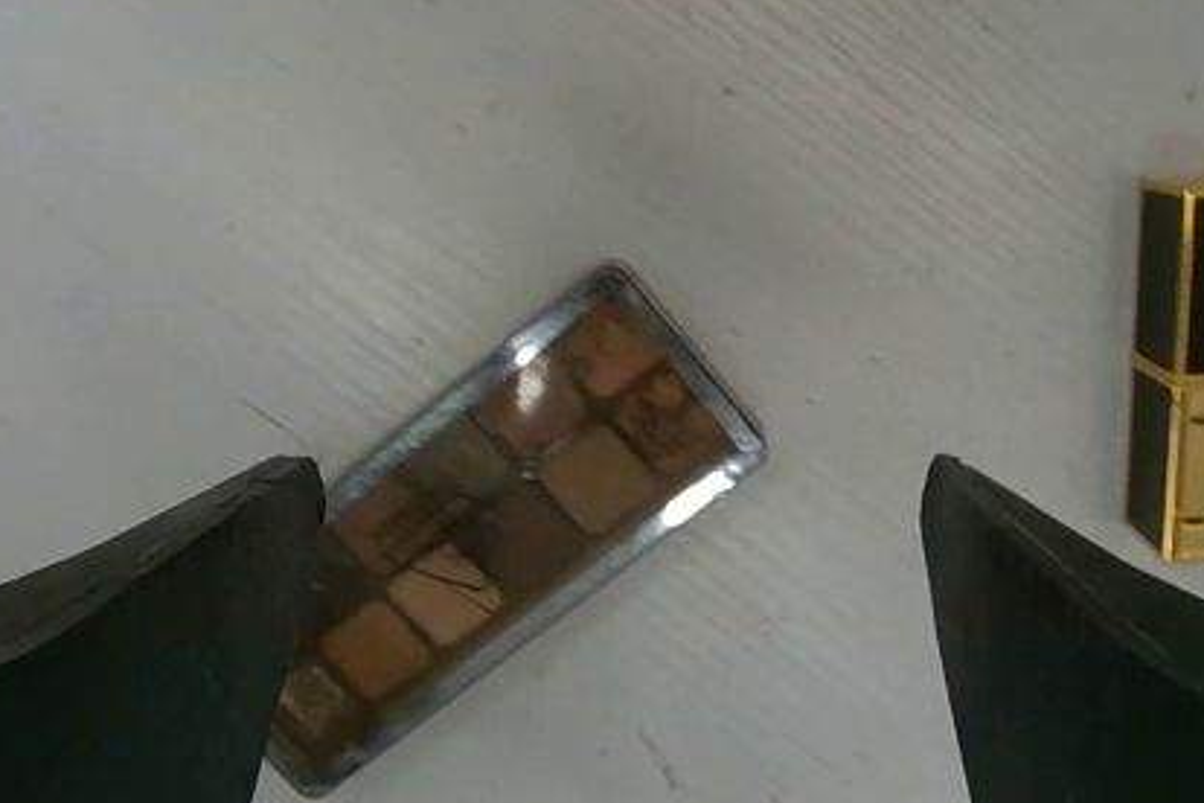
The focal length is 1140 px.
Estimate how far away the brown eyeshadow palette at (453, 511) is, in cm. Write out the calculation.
Real size ≈ 5.2 cm
Opposite edges: (396, 436), (541, 629)
Size in the image = √((541 − 396)² + (629 − 436)²) = 241 px
Distance from the camera = focal length × real size ÷ size in the image = 1140 × 5.2 ÷ 241 = 24.6 cm
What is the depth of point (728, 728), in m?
0.257
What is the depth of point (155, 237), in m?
0.232
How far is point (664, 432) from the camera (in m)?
0.235
